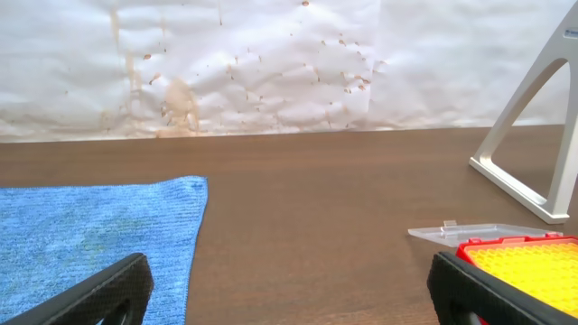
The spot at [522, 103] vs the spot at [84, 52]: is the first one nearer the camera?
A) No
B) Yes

B) Yes

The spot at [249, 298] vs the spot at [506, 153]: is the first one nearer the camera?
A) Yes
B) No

A) Yes

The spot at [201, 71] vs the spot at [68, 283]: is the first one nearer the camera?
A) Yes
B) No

B) No

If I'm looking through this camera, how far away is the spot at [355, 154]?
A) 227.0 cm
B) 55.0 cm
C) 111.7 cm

B) 55.0 cm

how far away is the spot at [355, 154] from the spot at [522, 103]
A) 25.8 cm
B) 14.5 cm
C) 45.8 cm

A) 25.8 cm

